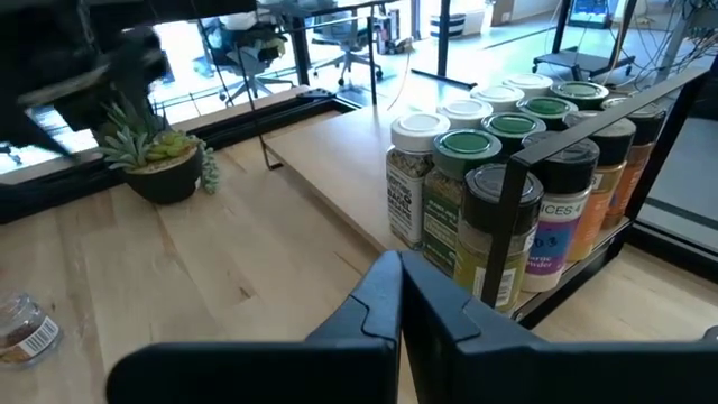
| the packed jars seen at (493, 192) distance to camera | 198mm |
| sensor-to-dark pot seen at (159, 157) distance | 450mm |
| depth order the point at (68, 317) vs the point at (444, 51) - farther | the point at (444, 51) |
